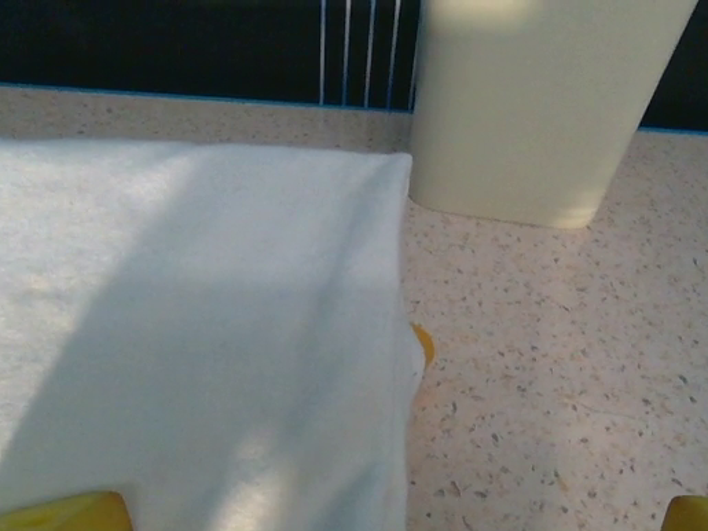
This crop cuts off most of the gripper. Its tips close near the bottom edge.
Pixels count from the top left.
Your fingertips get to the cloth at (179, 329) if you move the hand 5 cm left, 2 cm up and 4 cm forward.
